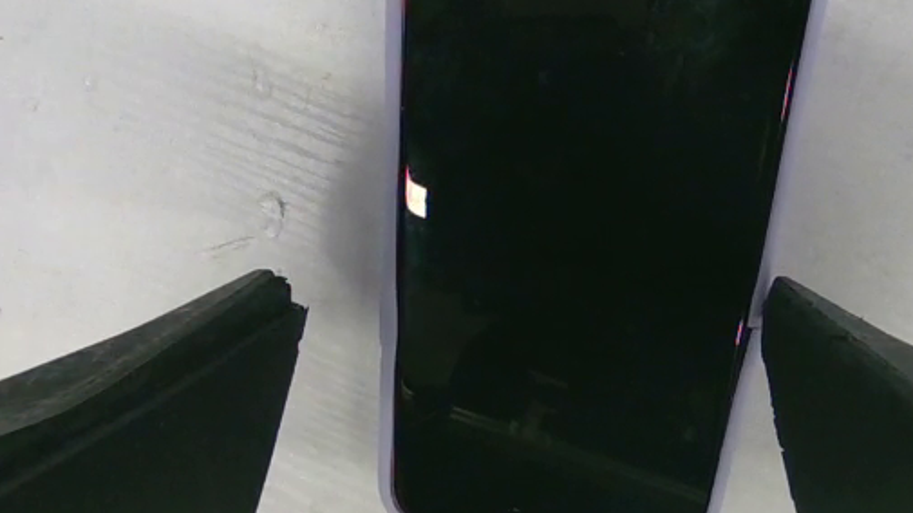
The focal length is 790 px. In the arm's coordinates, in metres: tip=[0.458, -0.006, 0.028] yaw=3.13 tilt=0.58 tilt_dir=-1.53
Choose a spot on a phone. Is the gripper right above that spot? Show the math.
Phone: pixel (592, 174)
Where the gripper would land: (524, 279)
Offset right in the image ≈ 0.013 m
Offset up in the image ≈ 0.022 m
Image right, in the arm's axes = (cos(yaw), sin(yaw)) = (cos(3.13), sin(3.13)) = (-1.000, 0.012)
Image up, in the arm's axes = (-sin(yaw), cos(yaw)) = (-0.012, -1.000)
Move = offset right · image right + offset up · image up = 0.013 · (-1.000, 0.012) + 0.022 · (-0.012, -1.000) = (-0.013, -0.022) m
Goal = tip + move = (0.458, -0.006) + (-0.013, -0.022) = (0.445, -0.028) m
Length of the move = √((-0.013)² + (-0.022)²) = 0.026 m
Lined up (within 0.02 m)? 0.026 ≥ 0.02, so no
